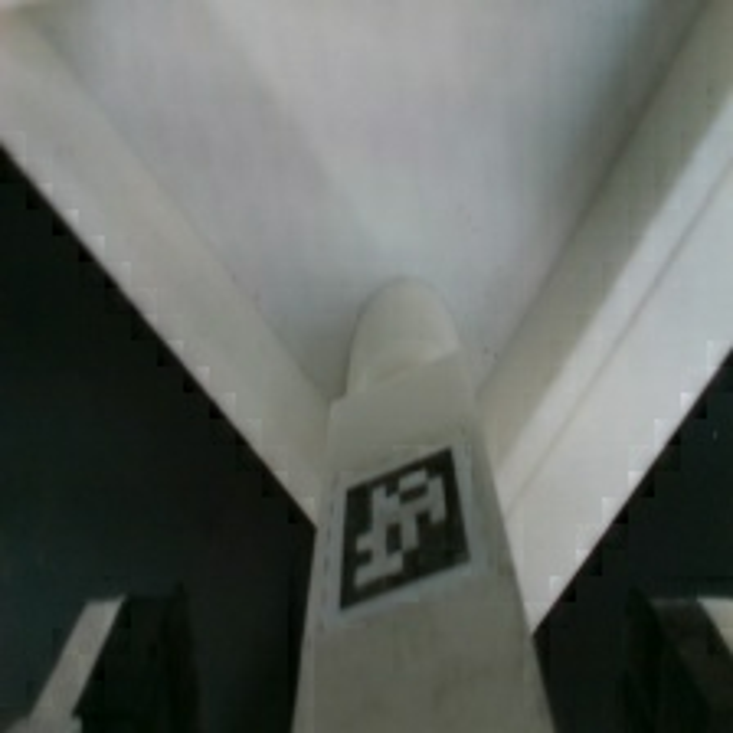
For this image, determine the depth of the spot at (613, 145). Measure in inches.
Its depth is about 5.4 inches.
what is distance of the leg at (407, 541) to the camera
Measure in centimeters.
Depth: 8.1 centimeters.
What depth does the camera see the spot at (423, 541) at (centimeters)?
Looks like 8.0 centimeters.
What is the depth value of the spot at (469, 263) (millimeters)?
I'd say 144 millimeters.
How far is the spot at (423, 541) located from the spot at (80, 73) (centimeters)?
roughly 11.2 centimeters
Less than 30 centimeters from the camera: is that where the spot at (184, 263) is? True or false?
true
